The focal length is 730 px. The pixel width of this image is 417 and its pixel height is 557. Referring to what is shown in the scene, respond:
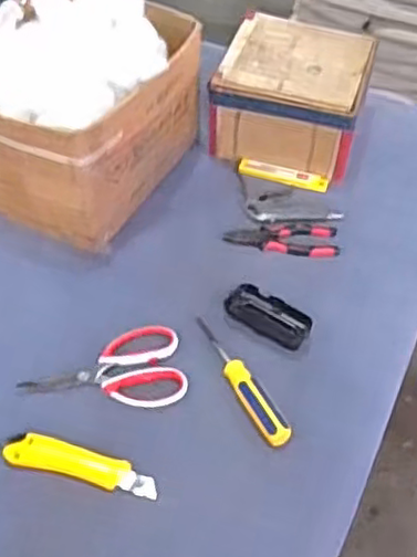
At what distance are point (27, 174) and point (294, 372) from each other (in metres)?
0.42

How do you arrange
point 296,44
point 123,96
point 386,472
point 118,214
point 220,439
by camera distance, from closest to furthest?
1. point 220,439
2. point 123,96
3. point 118,214
4. point 296,44
5. point 386,472

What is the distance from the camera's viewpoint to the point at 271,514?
0.76 m

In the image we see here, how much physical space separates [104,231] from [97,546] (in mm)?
421

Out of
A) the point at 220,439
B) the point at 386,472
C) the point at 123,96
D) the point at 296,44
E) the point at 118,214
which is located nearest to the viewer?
the point at 220,439

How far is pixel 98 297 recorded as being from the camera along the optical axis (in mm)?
939

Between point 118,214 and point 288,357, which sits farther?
point 118,214

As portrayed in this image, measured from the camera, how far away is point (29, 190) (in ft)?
3.16

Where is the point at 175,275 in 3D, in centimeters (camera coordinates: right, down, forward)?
(-4.3, -0.3, 97.3)

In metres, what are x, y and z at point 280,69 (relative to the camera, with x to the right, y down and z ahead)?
(0.106, -0.307, 1.084)

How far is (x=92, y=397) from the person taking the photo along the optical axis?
2.797ft

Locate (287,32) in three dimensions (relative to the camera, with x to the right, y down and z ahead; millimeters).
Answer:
(122, -381, 1146)

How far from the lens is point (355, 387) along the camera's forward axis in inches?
33.89

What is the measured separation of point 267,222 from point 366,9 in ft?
3.56

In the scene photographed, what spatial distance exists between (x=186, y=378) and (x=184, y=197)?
313 millimetres

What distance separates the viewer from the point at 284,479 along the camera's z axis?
78.2 centimetres

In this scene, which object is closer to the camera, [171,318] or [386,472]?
[171,318]

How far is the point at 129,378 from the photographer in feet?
2.81

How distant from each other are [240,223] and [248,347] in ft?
0.70

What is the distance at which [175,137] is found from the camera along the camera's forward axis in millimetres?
1068

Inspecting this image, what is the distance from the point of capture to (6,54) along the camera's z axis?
968 millimetres

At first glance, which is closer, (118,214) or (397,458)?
(118,214)

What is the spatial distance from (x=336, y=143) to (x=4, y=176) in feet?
1.53
